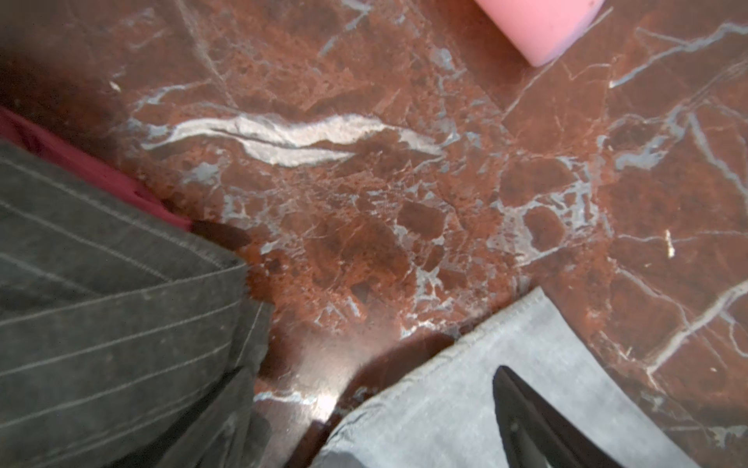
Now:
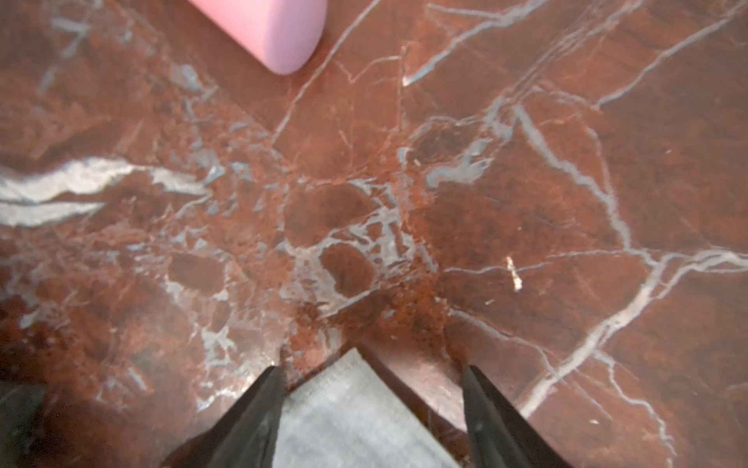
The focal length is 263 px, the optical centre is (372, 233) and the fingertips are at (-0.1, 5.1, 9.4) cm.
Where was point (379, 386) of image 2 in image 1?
[558, 318]
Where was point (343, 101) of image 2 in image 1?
[562, 94]
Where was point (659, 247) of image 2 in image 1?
out of view
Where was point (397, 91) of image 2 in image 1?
[604, 90]
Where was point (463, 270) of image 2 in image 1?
[632, 238]
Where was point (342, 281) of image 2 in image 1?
[537, 237]
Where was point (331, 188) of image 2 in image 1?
[541, 161]
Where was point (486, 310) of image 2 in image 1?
[645, 271]
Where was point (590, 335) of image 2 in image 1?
[719, 298]
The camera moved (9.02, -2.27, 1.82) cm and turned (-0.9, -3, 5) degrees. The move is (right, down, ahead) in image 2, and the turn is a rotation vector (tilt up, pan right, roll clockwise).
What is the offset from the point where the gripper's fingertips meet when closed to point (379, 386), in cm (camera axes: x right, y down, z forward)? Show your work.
Match in image 1: (558, 318)
Lens distortion: small
With the camera's turn undone = (558, 318) rotated by (0.9, 3, -5) degrees = (585, 299)
Shift in x = 585 - 379 = 206 px
Pixels from centre = 585 - 372 = 213 px
Depth = (focal length * move right - pixels from centre * move ahead) / shift = (263 * 9.02 - 213 * 1.82) / 206 = (2372.26 - 387.66) / 206 = 1984.6 / 206 = 9.6 cm
Right of the camera ≈ 0.3 cm
Down from the camera ≈ 5.3 cm
Offset = (right, down, depth) - fingertips = (0.3, 5.3, 9.6) - (-0.1, 5.1, 9.4) = (0.4, 0.2, 0.2) cm
Would closing now pinch that exact spot? yes
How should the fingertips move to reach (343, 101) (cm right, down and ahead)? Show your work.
Match in image 1: (562, 94)
Lens distortion: small
With the camera's turn undone = (562, 94) rotated by (0.9, 3, -5) degrees = (572, 66)
Shift in x = 572 - 343 = 229 px
Pixels from centre = 572 - 372 = 200 px
Depth = (focal length * move right - pixels from centre * move ahead) / shift = (263 * 9.02 - 200 * 1.82) / 229 = (2372.26 - 364) / 229 = 2008.26 / 229 = 8.8 cm
Right of the camera ≈ -1.0 cm
Down from the camera ≈ -4.1 cm
Offset = (right, down, depth) - fingertips = (-1.0, -4.1, 8.8) - (-0.1, 5.1, 9.4) = (-0.9, -9.2, -0.6) cm
Would closing now pinch that exact spot? no
